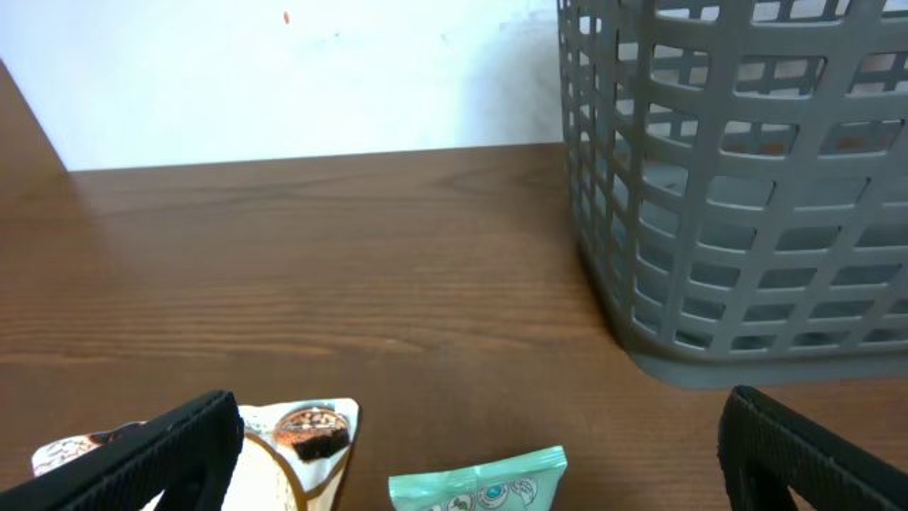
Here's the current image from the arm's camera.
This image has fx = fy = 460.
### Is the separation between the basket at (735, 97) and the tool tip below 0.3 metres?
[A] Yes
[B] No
A

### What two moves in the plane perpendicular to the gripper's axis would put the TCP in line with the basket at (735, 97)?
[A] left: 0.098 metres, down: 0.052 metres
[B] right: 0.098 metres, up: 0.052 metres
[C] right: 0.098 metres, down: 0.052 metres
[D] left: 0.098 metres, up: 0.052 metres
B

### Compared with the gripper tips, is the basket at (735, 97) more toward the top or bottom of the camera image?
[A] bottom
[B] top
B

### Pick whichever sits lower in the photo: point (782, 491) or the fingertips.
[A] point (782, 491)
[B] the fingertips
A

